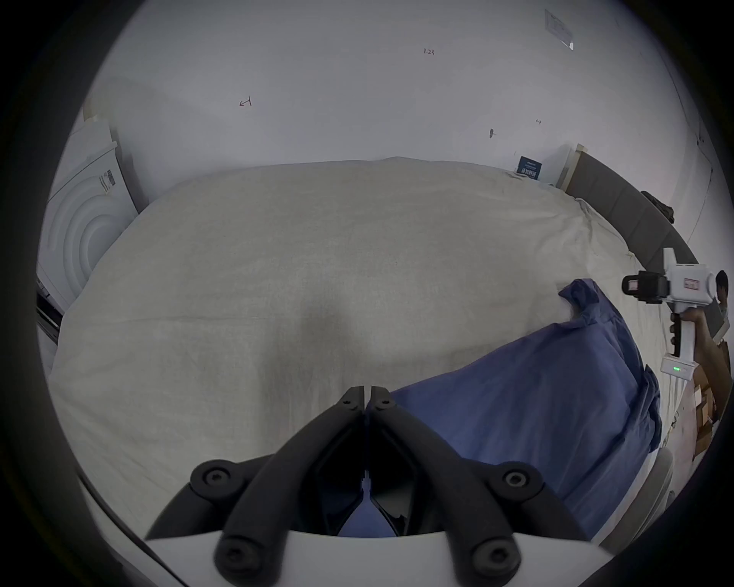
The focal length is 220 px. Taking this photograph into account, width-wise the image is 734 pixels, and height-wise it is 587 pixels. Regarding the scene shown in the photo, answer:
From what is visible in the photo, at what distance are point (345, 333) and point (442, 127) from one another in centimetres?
87.7

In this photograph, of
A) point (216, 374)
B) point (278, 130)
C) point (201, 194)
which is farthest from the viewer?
point (278, 130)

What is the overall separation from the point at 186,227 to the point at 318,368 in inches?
17.98

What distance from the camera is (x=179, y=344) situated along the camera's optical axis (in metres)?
0.199

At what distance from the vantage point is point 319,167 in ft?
2.017

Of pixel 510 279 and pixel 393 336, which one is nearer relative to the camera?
pixel 393 336

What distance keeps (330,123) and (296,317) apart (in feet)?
2.422

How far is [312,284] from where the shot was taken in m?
0.274

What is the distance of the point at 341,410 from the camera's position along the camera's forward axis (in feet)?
0.278

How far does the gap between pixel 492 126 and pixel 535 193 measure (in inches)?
13.54

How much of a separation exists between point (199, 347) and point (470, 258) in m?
0.407

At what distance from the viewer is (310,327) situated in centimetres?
23.5

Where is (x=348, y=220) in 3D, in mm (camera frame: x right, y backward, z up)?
(-35, -380, 135)

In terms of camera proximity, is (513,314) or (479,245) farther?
(479,245)

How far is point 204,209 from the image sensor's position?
41.8 cm

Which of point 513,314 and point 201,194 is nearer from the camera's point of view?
point 513,314

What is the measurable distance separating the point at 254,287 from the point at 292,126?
27.04 inches

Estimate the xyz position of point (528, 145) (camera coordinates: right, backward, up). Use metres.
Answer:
(0.786, -0.693, 0.724)

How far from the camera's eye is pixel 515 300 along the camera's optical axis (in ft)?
0.913

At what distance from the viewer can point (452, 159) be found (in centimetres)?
76.4

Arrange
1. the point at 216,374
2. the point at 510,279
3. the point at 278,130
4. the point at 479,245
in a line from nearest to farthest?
the point at 216,374 → the point at 510,279 → the point at 479,245 → the point at 278,130

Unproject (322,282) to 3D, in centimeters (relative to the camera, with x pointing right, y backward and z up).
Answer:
(-5.8, -27.7, 1.5)

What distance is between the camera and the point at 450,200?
1.534 ft
